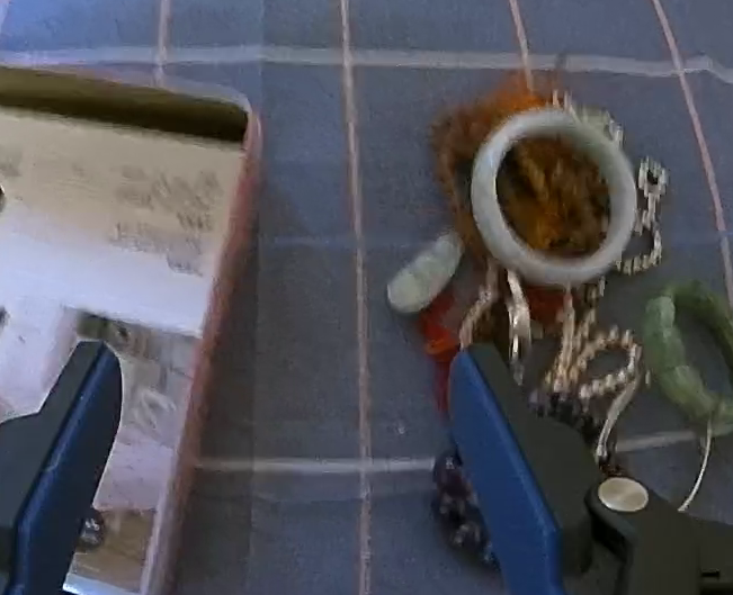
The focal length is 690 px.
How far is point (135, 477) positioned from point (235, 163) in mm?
137

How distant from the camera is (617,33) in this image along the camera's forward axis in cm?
33.6

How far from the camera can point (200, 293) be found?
10.88 inches

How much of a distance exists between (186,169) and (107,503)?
144 mm

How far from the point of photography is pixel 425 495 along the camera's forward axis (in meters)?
0.268

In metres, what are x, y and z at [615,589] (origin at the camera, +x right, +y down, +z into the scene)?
(0.029, 0.035, 0.072)

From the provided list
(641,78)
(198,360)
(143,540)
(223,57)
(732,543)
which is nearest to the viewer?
(732,543)

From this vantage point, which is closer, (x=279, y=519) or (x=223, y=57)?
(x=279, y=519)

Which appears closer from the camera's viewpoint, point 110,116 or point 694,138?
point 110,116

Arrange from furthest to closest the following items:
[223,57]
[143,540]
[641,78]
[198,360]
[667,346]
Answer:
[641,78]
[223,57]
[667,346]
[143,540]
[198,360]

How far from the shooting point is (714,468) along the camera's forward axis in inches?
11.12

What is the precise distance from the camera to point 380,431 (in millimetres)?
273

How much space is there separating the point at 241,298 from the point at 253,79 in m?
0.105

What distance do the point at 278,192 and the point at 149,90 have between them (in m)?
0.072

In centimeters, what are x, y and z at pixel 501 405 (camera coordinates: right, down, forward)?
(2.1, 1.7, 10.4)

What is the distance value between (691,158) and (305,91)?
198 millimetres

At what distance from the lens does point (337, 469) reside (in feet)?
0.875

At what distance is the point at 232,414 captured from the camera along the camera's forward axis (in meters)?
0.267

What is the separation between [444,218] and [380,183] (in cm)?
3.2

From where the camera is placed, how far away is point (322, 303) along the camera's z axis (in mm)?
283

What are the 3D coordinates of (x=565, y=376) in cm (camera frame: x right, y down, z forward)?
(8.4, 3.5, 28.3)

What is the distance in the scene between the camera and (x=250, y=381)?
0.272 m

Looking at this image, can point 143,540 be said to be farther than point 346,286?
No
